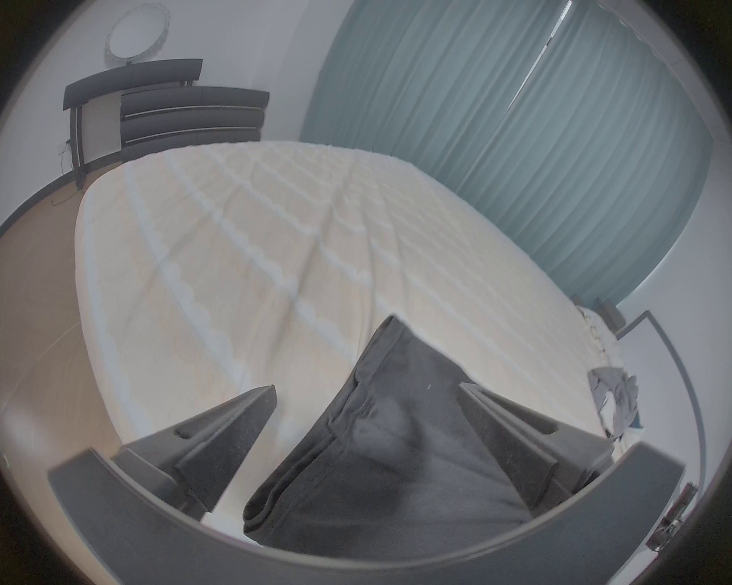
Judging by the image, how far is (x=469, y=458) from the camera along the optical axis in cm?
11.7

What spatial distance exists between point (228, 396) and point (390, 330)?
0.130m

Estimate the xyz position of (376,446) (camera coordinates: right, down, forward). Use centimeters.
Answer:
(0.7, 9.5, 10.3)

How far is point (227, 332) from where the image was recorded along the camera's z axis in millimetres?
126

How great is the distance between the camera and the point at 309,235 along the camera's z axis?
22.5 centimetres

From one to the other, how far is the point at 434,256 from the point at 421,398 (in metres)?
0.256

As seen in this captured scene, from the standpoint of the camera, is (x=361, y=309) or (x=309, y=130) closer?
(x=361, y=309)

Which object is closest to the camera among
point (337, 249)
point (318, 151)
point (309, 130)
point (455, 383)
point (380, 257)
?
point (455, 383)

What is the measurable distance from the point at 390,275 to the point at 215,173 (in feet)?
1.002

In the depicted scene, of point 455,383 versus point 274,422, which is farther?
point 455,383

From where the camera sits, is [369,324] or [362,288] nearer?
[369,324]

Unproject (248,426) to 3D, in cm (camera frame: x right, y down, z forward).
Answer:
(-5.0, 5.7, 6.7)

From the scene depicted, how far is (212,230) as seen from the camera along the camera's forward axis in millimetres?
171

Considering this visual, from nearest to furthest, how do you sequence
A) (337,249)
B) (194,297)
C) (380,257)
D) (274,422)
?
(274,422) < (194,297) < (337,249) < (380,257)

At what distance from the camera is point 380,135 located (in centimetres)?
135.5

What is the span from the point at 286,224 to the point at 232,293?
0.384 feet

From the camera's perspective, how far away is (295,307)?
0.165m

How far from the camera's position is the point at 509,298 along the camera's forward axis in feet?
1.247

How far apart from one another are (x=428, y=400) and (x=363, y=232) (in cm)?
22.5

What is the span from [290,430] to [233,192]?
0.935 ft

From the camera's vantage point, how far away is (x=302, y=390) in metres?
0.127

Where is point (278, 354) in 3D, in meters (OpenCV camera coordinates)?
(-0.064, 0.046, 0.134)

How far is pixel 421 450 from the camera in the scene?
0.112m
